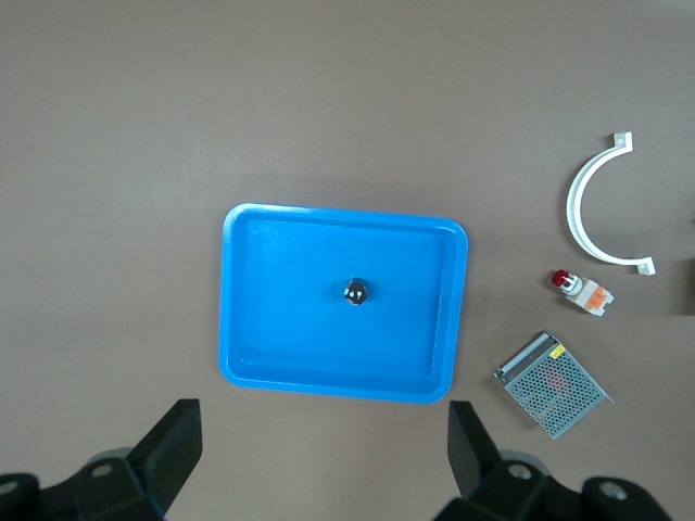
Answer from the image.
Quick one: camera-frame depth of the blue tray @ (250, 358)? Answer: 62.7 cm
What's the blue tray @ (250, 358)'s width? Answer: 33.6 cm
